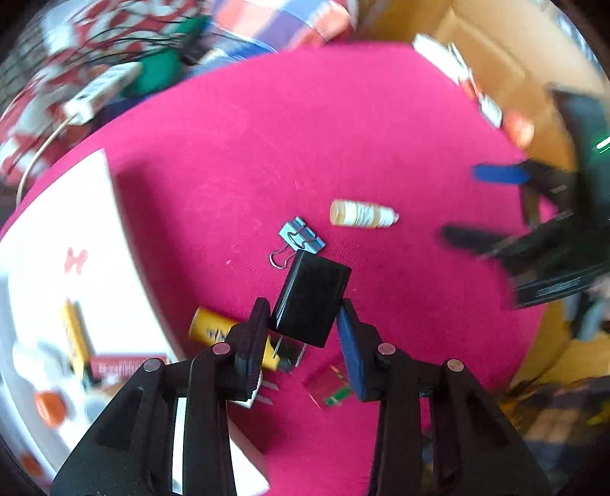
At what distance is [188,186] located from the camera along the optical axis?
7.26 inches

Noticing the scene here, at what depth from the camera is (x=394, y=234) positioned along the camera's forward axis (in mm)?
209

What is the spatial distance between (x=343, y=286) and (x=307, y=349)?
0.078 meters

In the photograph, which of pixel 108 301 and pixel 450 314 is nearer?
pixel 108 301

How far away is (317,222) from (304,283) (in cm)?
9.2

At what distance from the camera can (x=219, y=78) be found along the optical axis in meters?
0.223

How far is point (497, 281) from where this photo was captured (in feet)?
0.654

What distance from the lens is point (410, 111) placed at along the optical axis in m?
0.261

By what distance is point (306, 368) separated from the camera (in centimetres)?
16.3

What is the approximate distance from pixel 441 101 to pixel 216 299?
1.374 feet

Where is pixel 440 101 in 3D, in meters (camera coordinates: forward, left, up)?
(0.275, -0.227, 0.241)

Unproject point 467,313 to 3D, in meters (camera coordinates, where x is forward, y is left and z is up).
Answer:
(0.191, -0.172, -0.067)

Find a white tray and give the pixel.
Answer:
(57, 229)

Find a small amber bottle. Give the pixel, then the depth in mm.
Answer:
[362, 214], 188 mm

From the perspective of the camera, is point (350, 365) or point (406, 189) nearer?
point (350, 365)

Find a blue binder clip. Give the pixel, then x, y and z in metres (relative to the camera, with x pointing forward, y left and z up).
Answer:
[301, 234], at (0.180, 0.000, 0.011)

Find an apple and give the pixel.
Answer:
(519, 129)

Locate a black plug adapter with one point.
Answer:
[311, 297]

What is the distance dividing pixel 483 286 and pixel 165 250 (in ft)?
1.033

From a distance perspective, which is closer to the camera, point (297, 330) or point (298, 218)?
point (297, 330)

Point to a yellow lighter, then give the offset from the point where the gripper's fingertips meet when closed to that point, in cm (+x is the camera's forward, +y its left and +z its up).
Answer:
[214,328], offset (2.1, 6.2, -2.1)

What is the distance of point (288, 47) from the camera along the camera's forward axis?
0.276 m

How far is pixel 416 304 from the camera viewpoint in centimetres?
19.3
